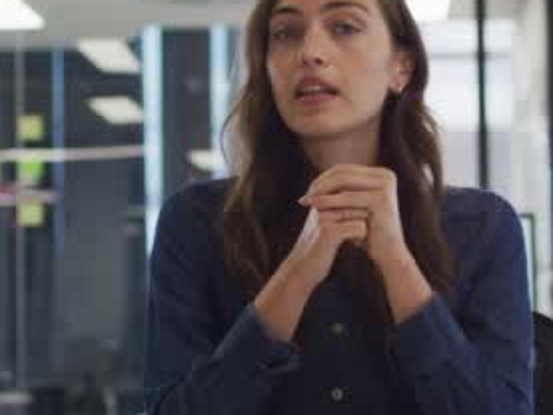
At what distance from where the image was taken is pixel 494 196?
2.15m

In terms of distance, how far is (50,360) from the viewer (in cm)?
821

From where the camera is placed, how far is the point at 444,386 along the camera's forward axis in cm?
185

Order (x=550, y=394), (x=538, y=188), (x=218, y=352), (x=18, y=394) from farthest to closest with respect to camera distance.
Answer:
1. (x=18, y=394)
2. (x=538, y=188)
3. (x=550, y=394)
4. (x=218, y=352)

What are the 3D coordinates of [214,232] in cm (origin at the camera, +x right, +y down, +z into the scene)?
(-9, 3, 207)

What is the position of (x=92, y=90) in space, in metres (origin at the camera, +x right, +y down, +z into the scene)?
(-1.00, -0.64, 8.22)

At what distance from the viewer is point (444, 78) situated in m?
9.84

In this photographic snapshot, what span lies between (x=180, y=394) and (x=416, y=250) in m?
0.38

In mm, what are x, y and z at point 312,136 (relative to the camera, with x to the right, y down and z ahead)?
(50, -98, 2070)

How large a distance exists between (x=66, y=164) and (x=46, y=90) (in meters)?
0.42

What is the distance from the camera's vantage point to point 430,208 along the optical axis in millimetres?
2060

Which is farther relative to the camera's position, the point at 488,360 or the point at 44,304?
the point at 44,304

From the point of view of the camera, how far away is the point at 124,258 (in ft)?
27.1

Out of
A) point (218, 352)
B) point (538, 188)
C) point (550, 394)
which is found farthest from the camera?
point (538, 188)

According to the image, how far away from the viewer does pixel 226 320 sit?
205 cm

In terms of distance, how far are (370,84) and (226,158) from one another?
0.31 meters

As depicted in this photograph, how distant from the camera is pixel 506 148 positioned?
6.57m

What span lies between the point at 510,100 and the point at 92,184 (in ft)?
8.81

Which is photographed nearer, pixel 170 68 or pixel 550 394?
pixel 550 394

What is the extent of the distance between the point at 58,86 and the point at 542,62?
3055mm

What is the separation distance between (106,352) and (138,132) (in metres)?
1.23

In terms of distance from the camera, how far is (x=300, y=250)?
6.16 feet

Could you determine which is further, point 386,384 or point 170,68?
point 170,68
